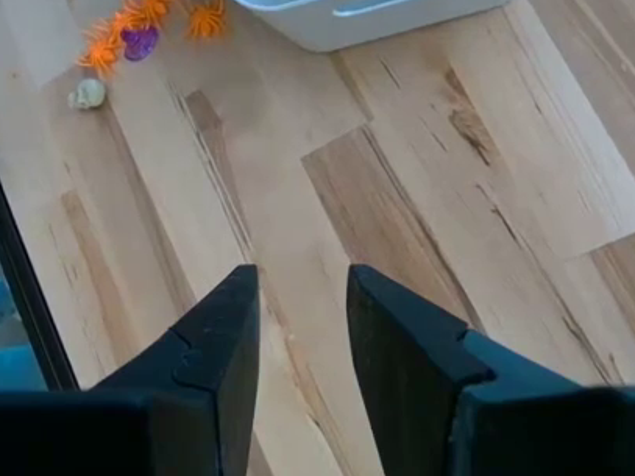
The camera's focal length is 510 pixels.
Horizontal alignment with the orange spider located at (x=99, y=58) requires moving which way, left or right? left
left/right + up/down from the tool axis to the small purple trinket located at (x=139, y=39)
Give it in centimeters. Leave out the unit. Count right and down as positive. -8.3, -3.9
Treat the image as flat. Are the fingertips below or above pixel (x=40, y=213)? below
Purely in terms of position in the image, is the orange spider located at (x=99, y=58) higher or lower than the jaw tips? higher
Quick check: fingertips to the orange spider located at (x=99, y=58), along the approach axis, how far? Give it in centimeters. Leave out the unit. 21.7
